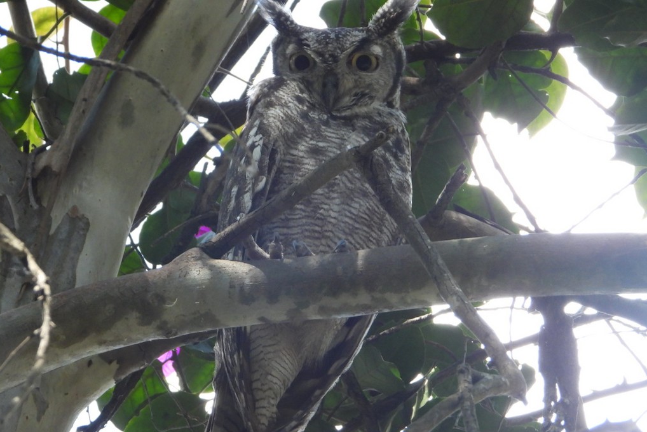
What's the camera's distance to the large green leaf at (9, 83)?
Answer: 1.193 m.
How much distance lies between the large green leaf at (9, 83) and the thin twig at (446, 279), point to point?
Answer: 0.613 m.
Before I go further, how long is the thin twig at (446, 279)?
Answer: 0.210 m.
